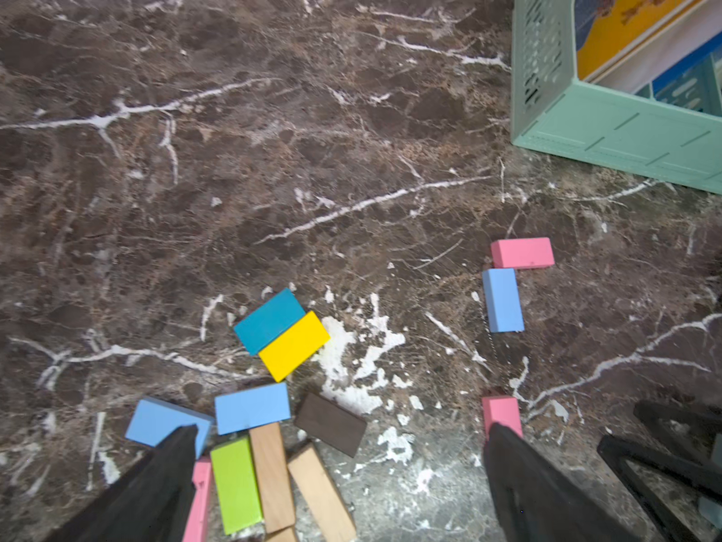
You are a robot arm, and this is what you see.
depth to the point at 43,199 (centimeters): 27
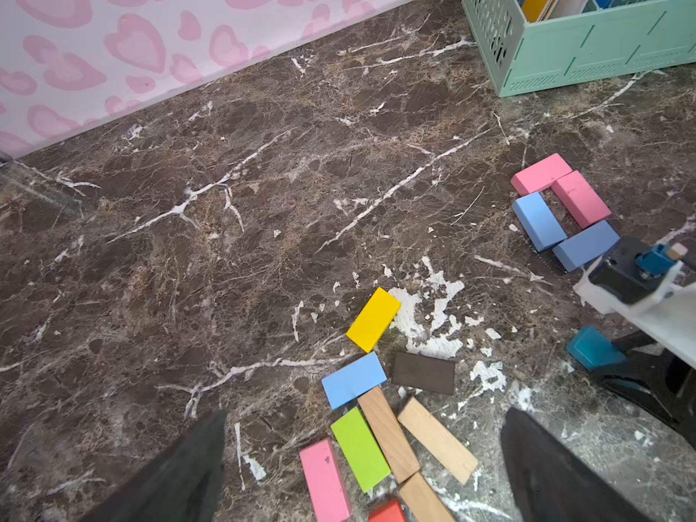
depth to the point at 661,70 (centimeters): 38
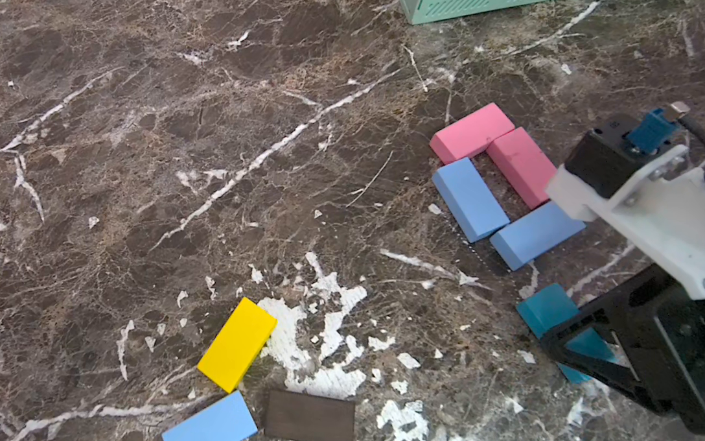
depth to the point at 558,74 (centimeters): 47
